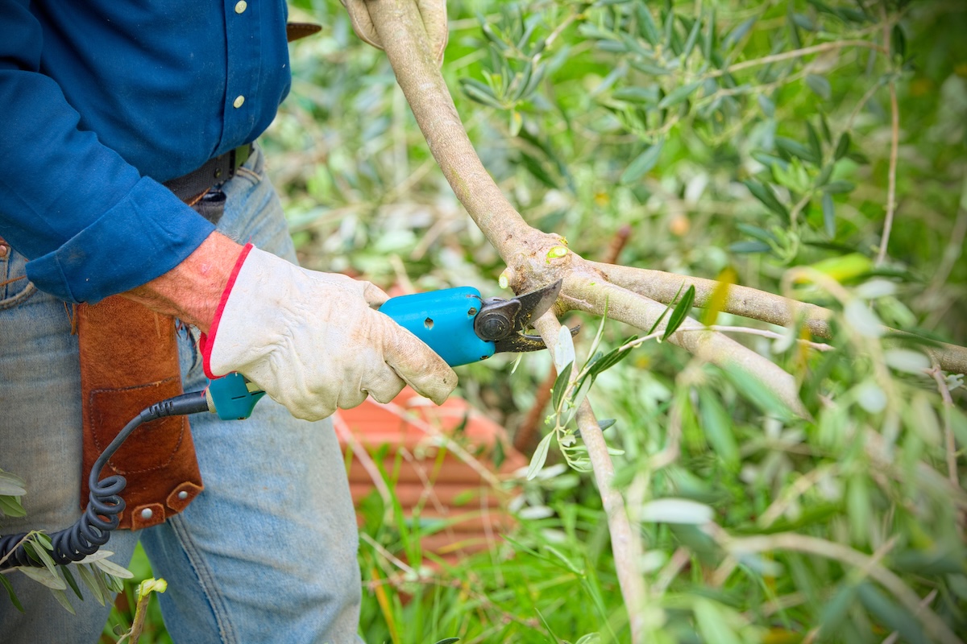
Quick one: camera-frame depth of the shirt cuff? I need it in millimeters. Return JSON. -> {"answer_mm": 701}
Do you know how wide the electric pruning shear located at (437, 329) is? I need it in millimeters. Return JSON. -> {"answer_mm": 61}
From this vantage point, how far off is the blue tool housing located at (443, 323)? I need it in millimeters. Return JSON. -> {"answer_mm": 773}
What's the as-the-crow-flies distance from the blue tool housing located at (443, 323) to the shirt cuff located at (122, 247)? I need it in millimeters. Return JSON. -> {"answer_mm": 246}
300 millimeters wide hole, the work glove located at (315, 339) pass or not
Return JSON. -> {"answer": true}
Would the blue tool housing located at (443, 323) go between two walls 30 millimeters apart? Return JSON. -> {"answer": false}
